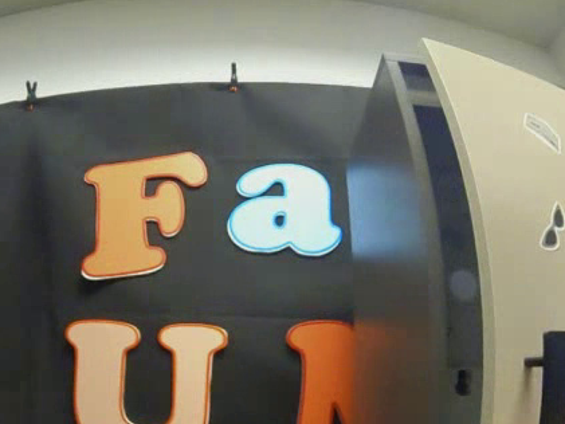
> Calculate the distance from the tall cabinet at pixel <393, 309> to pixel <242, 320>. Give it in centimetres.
38.6 centimetres
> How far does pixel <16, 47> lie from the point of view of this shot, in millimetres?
1695 millimetres
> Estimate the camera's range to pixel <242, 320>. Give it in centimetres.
77.8 centimetres
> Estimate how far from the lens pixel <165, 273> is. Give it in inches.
32.2 inches
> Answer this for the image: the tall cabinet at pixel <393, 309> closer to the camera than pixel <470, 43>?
yes
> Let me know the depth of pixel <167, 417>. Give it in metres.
0.681 metres
